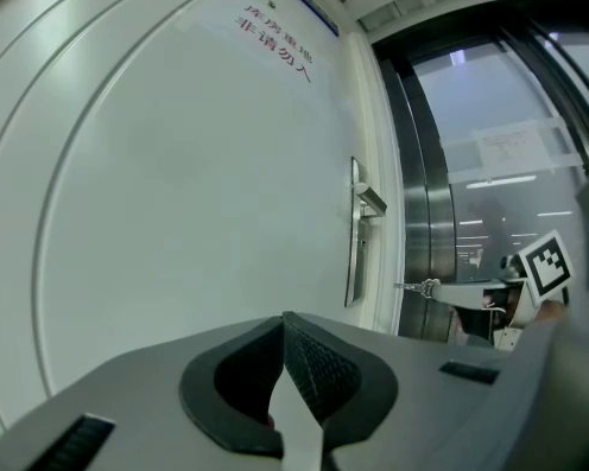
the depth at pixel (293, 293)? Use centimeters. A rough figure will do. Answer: 25 cm
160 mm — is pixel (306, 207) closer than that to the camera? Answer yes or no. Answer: No
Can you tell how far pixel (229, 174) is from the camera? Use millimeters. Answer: 186 mm
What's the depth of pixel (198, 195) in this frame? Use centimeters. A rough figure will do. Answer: 16 cm
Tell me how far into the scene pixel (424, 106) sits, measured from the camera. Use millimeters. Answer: 738 mm
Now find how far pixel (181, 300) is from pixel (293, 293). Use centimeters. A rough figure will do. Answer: 15 cm
